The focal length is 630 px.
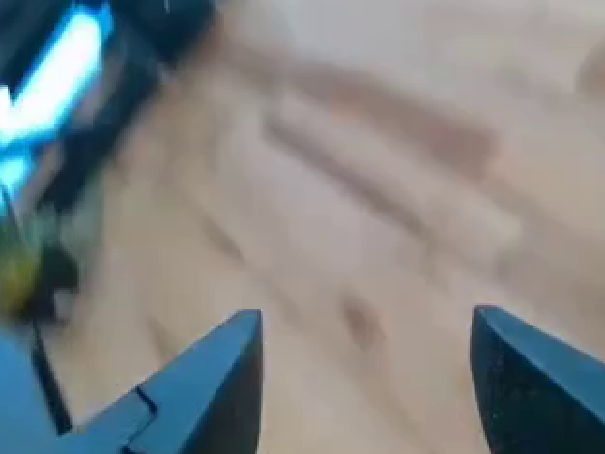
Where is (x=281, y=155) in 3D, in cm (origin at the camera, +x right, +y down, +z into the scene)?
(-1.8, -6.1, 53.8)

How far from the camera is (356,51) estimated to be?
53.0 centimetres

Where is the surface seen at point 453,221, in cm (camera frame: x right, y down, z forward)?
(9.6, -0.4, 40.0)

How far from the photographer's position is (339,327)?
0.424 metres

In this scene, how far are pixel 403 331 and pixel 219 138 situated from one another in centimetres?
30.0

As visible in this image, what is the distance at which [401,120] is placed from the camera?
465 mm

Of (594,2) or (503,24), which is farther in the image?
(503,24)

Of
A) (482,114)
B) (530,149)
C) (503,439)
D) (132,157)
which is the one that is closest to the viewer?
(503,439)

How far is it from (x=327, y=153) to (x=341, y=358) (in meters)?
0.170

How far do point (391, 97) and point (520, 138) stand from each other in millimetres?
121

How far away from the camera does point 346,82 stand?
0.521 meters

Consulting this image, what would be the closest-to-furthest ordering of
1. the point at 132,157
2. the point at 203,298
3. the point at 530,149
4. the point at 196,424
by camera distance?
the point at 196,424, the point at 530,149, the point at 203,298, the point at 132,157

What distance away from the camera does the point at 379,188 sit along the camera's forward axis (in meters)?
0.452

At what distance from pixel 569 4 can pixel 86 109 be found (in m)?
0.607

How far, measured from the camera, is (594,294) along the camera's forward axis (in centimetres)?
32.6

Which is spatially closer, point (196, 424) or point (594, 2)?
point (196, 424)

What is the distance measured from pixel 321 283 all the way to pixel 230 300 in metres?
0.090

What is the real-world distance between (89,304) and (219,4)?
362 millimetres

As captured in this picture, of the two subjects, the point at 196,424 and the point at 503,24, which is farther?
the point at 503,24

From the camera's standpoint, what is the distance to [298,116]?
0.545 metres

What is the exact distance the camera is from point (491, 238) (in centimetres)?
37.8

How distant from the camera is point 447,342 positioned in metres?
0.369

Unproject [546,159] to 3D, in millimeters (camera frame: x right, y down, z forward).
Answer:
(147, -41, 375)
